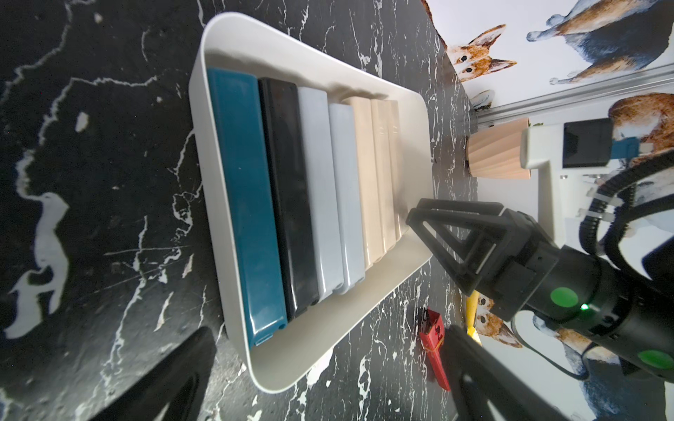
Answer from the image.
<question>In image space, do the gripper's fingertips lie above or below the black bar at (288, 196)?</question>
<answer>The gripper's fingertips appear below the black bar at (288, 196) in the 2D image.</answer>
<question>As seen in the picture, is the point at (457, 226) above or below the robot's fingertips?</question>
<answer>The point at (457, 226) appears above the robot's fingertips in the picture.</answer>
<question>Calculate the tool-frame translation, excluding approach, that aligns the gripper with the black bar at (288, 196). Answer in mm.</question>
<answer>It's 24 millimetres left and 31 millimetres up in the gripper's frame.</answer>
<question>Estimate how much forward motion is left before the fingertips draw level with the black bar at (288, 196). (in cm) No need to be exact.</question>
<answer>6 centimetres ahead.</answer>
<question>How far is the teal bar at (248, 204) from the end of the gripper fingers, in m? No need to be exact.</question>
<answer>Close to 0.07 metres.</answer>
